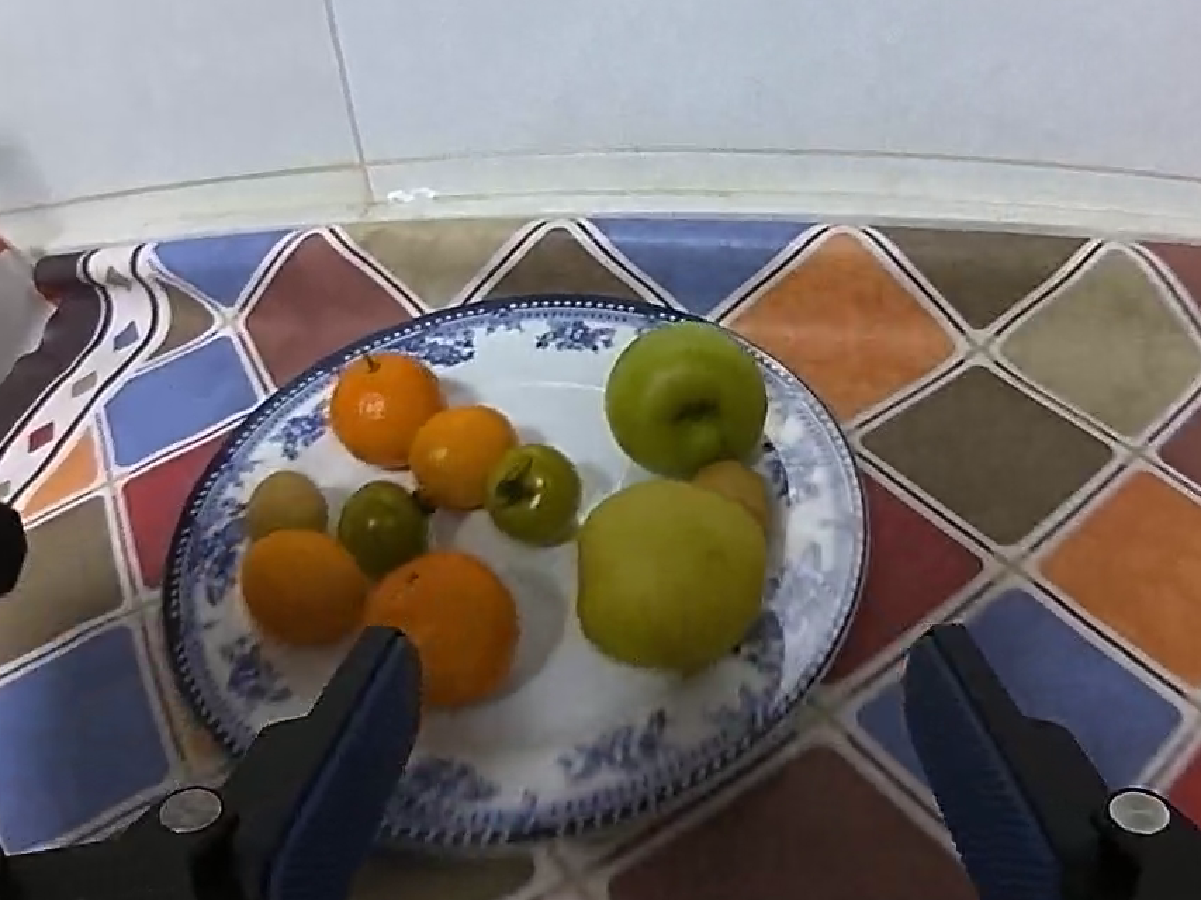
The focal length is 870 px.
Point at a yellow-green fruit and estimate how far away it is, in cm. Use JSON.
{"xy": [670, 553], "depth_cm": 20.2}
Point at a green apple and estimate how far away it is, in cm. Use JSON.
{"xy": [686, 401], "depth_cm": 25.2}
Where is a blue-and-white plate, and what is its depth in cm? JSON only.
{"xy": [584, 744], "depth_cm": 19.9}
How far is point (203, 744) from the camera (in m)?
0.205
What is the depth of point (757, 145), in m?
0.331
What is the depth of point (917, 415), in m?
0.297
